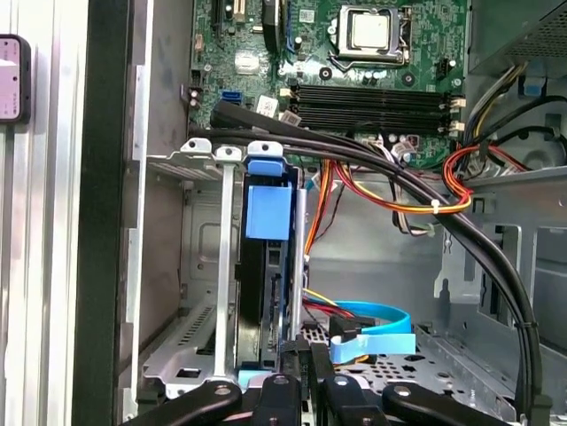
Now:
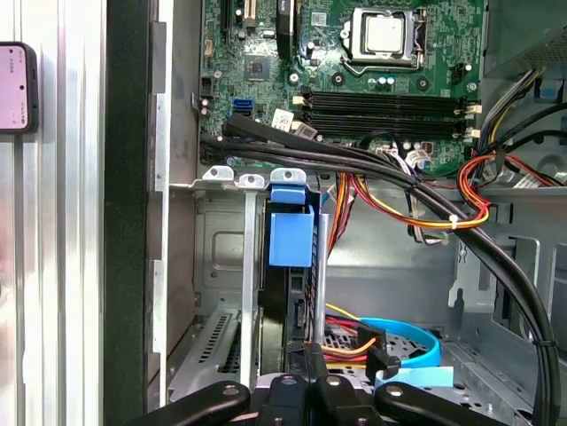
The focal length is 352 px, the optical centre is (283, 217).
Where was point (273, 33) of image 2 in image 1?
[261, 28]
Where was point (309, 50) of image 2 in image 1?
[297, 44]
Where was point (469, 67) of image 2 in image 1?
[453, 63]
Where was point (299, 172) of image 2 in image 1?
[276, 145]
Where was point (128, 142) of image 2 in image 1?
[107, 110]
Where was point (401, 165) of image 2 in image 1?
[385, 154]
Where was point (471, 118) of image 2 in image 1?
[456, 112]
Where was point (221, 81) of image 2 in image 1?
[210, 74]
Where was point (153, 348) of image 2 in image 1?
[126, 318]
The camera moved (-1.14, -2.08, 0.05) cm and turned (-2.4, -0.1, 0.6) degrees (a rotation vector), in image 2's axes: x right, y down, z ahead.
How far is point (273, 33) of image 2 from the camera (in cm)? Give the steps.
Match in image 1: (261, 28)
Lens distortion: small
With the camera's turn undone = (261, 28) rotated by (2.4, 0.1, -0.6) degrees = (259, 9)
Disparity in y = 9 - 33 = -24 px
Pixels from centre = 9 - 217 = -208 px
Depth = (focal length * move down - pixels from centre * move ahead) / disparity = (352 * (-2.08) - (-208) * 0.05) / (-24) = (-732.16 - (-10.4)) / (-24) = -721.76 / (-24) = 30.1 cm
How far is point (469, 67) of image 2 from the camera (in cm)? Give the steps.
Match in image 1: (453, 63)
Lens distortion: small
With the camera's turn undone = (453, 63) rotated by (2.4, 0.1, -0.6) degrees = (455, 43)
Disparity in y = 43 - 67 = -24 px
Pixels from centre = 43 - 217 = -174 px
Depth = (focal length * move down - pixels from centre * move ahead) / disparity = (352 * (-2.08) - (-174) * 0.05) / (-24) = (-732.16 - (-8.7)) / (-24) = -723.46 / (-24) = 30.1 cm
